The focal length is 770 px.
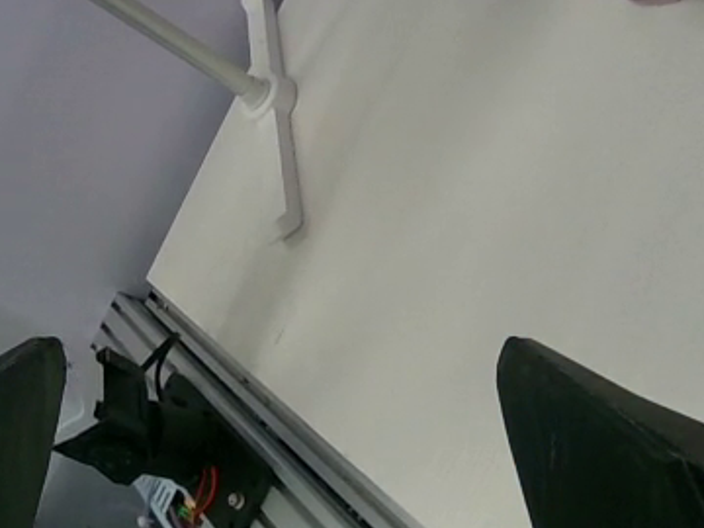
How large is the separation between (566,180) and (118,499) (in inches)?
21.56

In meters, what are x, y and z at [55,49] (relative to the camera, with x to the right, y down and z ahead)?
(-0.319, -0.231, 0.796)

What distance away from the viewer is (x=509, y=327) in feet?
1.667

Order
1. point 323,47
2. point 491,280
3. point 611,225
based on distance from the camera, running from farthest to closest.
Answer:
1. point 323,47
2. point 491,280
3. point 611,225

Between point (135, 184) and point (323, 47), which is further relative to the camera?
point (135, 184)

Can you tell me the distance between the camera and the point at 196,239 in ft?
2.760

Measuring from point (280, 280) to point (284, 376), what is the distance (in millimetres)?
94

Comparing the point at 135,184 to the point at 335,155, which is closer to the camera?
the point at 335,155

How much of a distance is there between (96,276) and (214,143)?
0.216 meters

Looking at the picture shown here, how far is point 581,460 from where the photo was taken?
0.110m

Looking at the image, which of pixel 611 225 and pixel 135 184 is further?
pixel 135 184

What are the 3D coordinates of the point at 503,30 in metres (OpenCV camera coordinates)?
(0.118, -0.184, 0.609)

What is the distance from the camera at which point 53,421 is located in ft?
0.445

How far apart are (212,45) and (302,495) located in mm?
553

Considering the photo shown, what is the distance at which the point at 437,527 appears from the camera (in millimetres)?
495

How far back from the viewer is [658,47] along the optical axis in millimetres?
501

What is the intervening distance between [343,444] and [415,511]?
87 mm

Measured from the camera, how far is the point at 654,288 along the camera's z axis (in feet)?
1.470

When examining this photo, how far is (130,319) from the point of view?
88.7 cm

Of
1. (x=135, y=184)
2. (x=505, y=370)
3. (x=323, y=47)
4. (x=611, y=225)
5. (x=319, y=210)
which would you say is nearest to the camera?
(x=505, y=370)

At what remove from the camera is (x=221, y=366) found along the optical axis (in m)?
0.730

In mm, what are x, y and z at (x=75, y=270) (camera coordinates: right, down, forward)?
(-330, 8, 889)

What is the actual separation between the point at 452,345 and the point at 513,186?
0.119m
